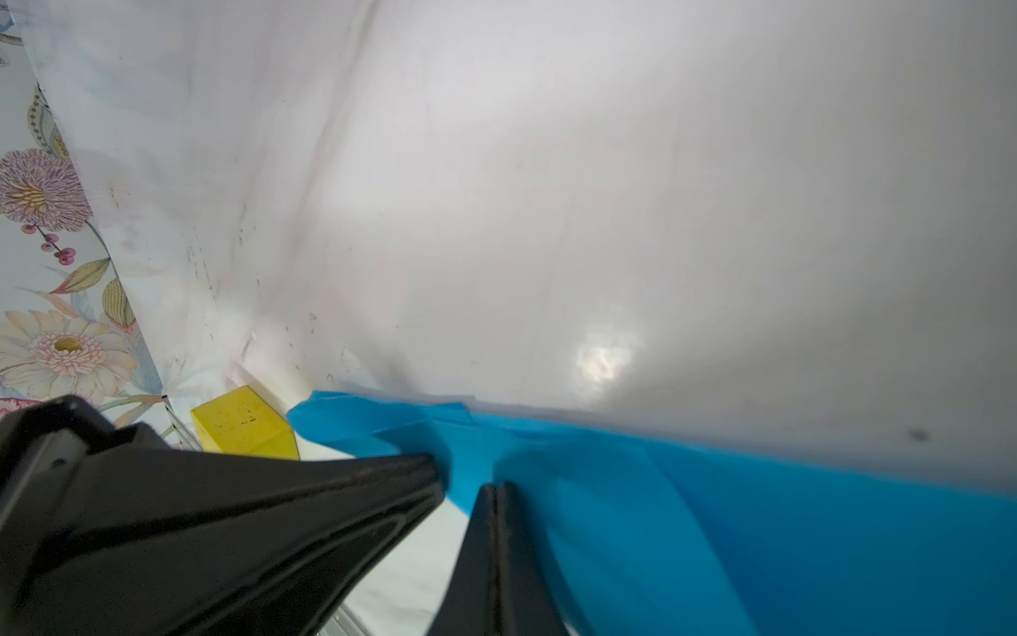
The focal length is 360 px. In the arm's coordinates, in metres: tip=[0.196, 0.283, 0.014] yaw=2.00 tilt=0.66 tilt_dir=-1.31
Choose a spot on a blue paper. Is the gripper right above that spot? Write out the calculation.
Blue paper: pixel (870, 546)
Where the gripper would land: (503, 491)
Gap right in the picture ≈ 0.064 m
Gap up in the picture ≈ 0.034 m (measured parallel to the ground, though from here the point appears below the landing spot)
Picture right, in the arm's axes = (cos(yaw), sin(yaw)) = (cos(2.00), sin(2.00)) = (-0.416, 0.909)
Picture up, in the arm's axes = (-sin(yaw), cos(yaw)) = (-0.909, -0.416)
Move = gap right · picture right + gap up · picture up = 0.064 · (-0.416, 0.909) + 0.034 · (-0.909, -0.416) = (-0.058, 0.044) m
New position = tip + move = (0.196, 0.283) + (-0.058, 0.044) = (0.138, 0.327) m
Length of the move = √((-0.058)² + 0.044²) = 0.073 m
Lined up (within 0.02 m)? 0.073 ≥ 0.02, so no
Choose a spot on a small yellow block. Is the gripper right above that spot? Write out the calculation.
Small yellow block: pixel (238, 425)
Where the gripper would land: (503, 491)
Gap right in the picture ≈ -0.163 m
Gap up in the picture ≈ -0.047 m (measured parallel to the ground, though from here the point appears above the landing spot)
Picture right, in the arm's axes = (cos(yaw), sin(yaw)) = (cos(2.00), sin(2.00)) = (-0.416, 0.909)
Picture up, in the arm's axes = (-sin(yaw), cos(yaw)) = (-0.909, -0.416)
Move = gap right · picture right + gap up · picture up = -0.163 · (-0.416, 0.909) + (-0.047) · (-0.909, -0.416) = (0.111, -0.129) m
New position = tip + move = (0.196, 0.283) + (0.111, -0.129) = (0.307, 0.154) m
Length of the move = √(0.111² + (-0.129)²) = 0.170 m
Lined up (within 0.02 m)? 0.170 ≥ 0.02, so no
